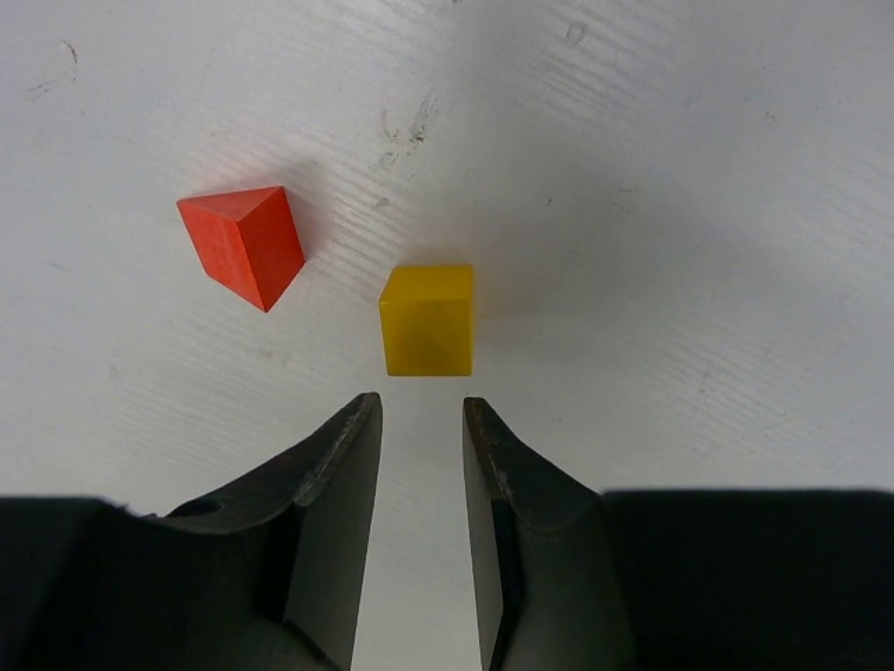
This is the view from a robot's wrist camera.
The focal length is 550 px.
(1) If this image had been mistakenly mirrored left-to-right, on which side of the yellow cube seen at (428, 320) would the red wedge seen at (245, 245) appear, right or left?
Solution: right
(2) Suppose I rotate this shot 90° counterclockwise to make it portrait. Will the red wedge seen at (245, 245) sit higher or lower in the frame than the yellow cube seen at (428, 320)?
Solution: lower
